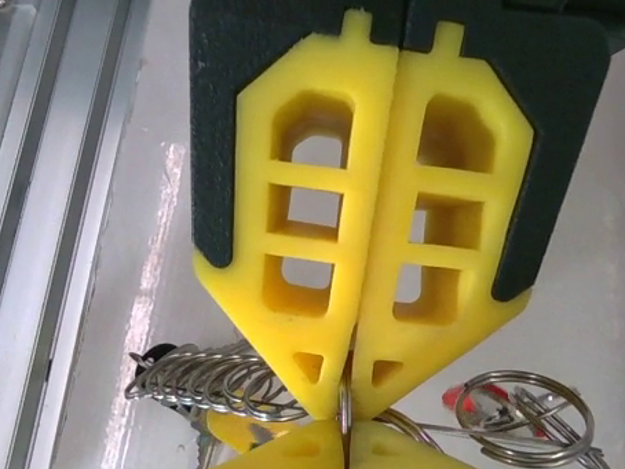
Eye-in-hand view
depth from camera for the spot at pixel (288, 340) 86 mm
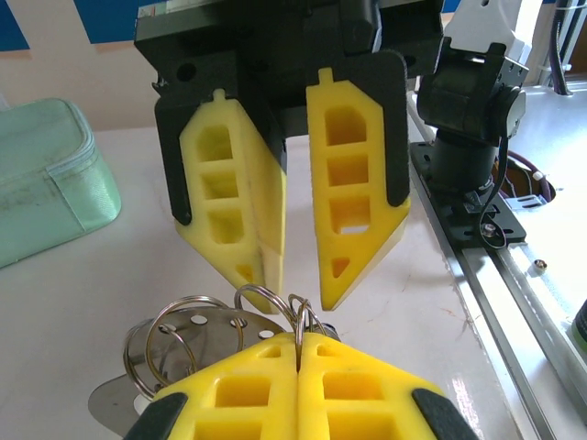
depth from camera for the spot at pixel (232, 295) 319 mm
